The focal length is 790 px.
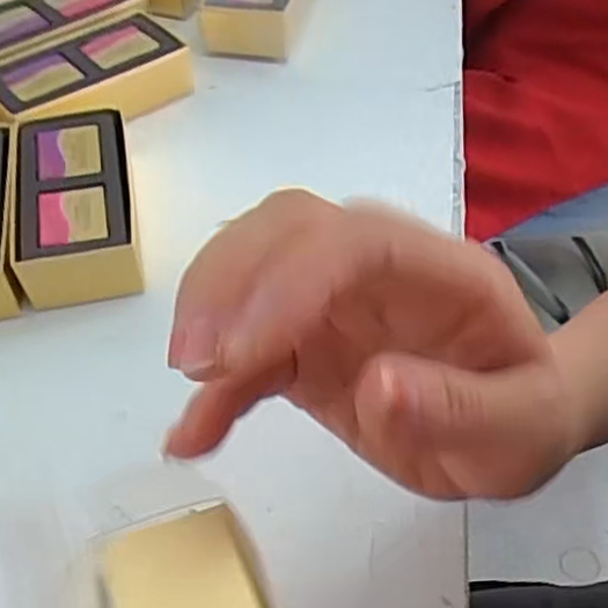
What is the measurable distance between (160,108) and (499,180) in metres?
0.417

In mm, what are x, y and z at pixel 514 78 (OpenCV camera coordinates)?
(218, -229, 835)

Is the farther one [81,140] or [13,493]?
[81,140]

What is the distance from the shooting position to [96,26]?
0.513 m

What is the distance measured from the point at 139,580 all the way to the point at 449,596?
153 mm

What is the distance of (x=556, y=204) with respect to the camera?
83.0 centimetres

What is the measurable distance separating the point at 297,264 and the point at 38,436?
8.64 inches

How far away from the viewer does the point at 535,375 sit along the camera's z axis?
19.3 centimetres

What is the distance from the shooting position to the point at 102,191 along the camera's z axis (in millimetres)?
409

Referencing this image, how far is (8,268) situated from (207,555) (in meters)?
0.236

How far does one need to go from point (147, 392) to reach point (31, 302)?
7.9 cm

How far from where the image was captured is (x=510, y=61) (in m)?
0.847

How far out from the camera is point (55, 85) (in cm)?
47.0

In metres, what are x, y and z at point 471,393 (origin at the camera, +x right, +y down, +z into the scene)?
(0.039, 0.021, 0.179)

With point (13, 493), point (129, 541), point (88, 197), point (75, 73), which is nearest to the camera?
point (129, 541)

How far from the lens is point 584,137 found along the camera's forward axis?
79.2 centimetres

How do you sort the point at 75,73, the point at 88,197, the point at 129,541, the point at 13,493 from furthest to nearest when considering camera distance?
the point at 75,73
the point at 88,197
the point at 13,493
the point at 129,541

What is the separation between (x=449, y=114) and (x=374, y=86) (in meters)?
0.050

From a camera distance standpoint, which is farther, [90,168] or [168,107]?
[168,107]

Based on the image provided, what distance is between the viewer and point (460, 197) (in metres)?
0.441

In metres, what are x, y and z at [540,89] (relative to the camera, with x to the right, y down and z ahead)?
(0.240, -0.214, 0.817)

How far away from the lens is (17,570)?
300mm
